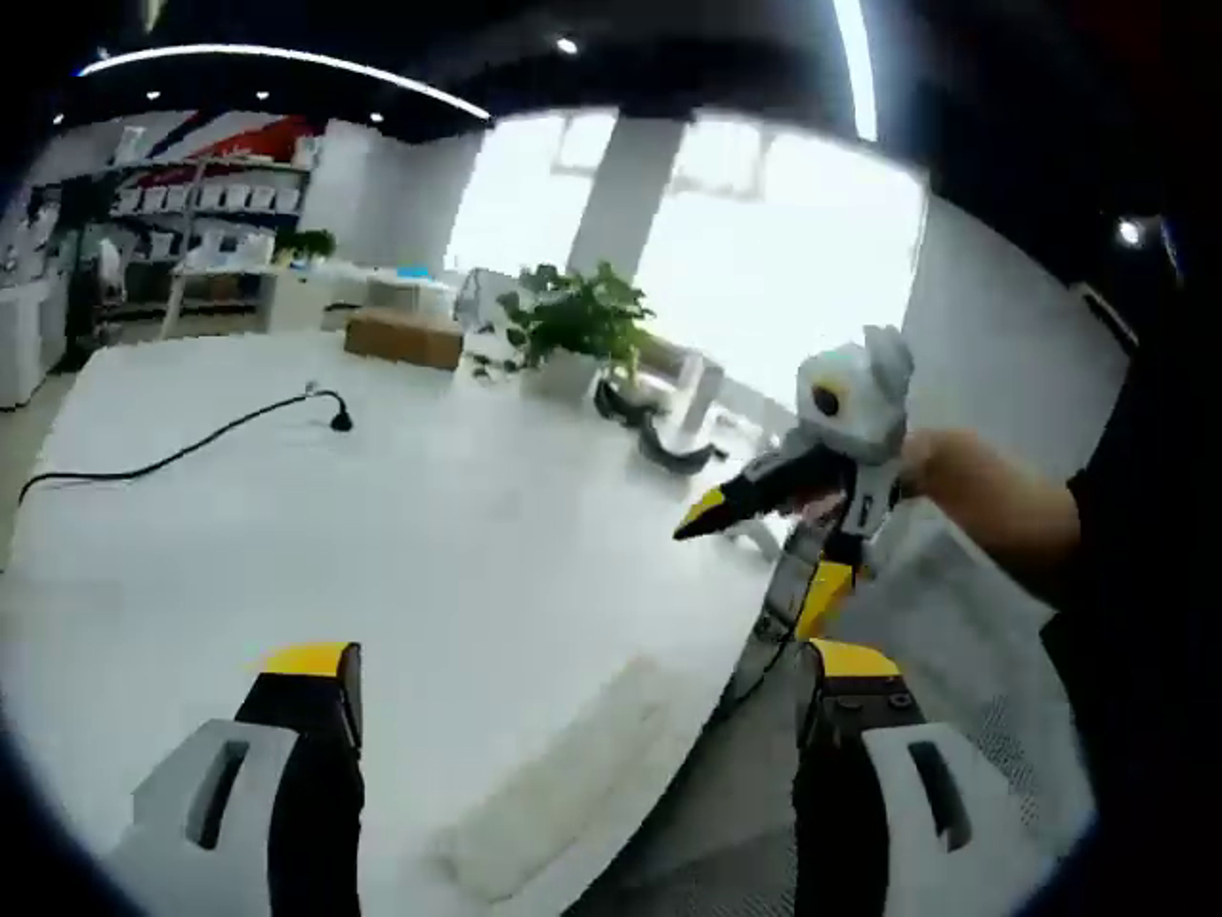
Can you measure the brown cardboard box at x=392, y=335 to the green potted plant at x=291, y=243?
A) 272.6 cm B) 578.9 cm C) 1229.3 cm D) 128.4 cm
A) 272.6 cm
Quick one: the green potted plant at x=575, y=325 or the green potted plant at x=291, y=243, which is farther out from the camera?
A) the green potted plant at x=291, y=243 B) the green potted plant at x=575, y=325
A) the green potted plant at x=291, y=243
